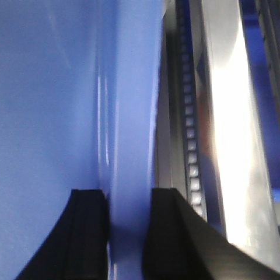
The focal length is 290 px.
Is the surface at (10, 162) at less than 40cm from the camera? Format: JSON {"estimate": true}
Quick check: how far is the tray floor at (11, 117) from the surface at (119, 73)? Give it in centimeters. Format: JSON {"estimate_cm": 13.8}
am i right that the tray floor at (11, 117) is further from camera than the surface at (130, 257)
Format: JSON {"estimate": true}
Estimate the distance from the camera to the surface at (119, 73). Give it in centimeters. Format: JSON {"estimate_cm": 9.3}
